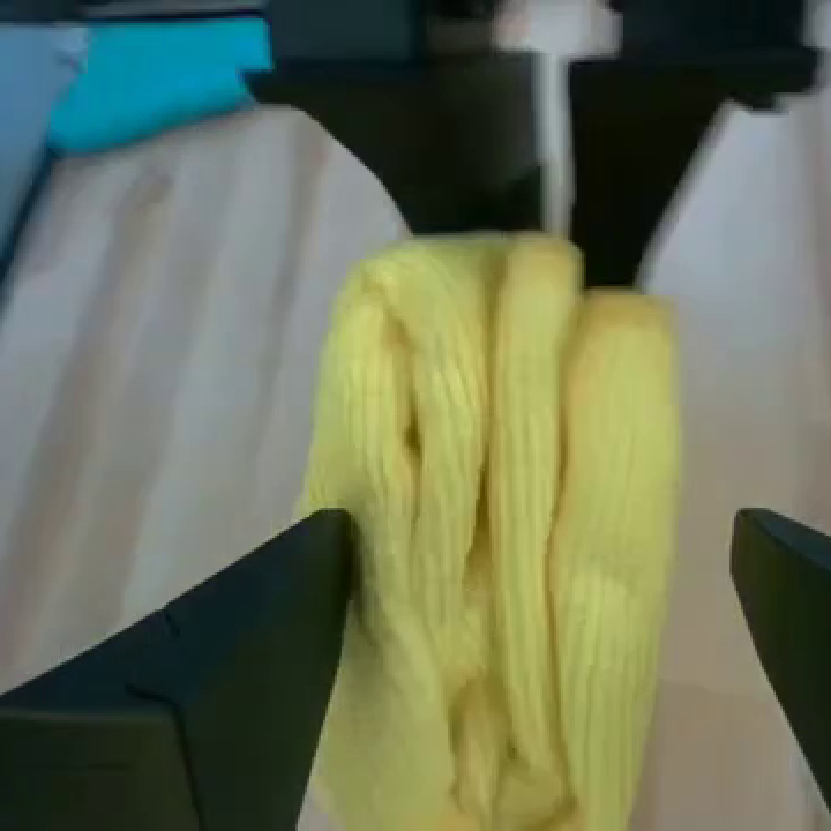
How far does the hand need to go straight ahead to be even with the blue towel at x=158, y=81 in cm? 30.2 cm
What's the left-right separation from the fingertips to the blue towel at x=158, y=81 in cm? 17.3 cm left
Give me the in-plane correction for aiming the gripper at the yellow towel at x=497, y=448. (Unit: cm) 1.0 cm left / 1.5 cm up
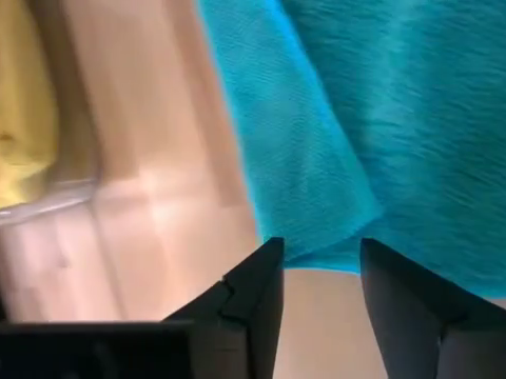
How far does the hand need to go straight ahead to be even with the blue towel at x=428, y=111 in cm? 1.0 cm
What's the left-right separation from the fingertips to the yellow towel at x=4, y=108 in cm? 13.6 cm left
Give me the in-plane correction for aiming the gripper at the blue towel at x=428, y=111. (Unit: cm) 3.2 cm right / 4.3 cm up
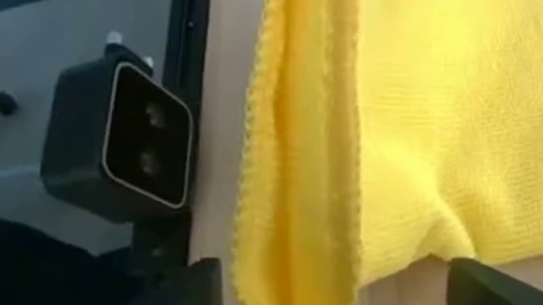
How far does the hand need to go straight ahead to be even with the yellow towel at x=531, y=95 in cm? 7.9 cm
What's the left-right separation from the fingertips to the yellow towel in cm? 6.7 cm right
